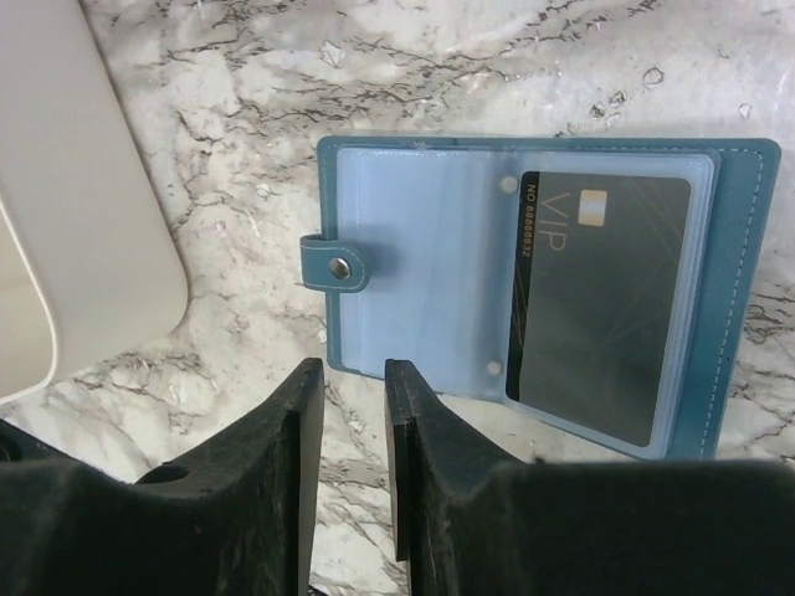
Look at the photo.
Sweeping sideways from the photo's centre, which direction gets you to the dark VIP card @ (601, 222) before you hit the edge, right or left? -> Right
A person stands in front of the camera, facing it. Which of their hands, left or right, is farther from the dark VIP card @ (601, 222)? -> Right
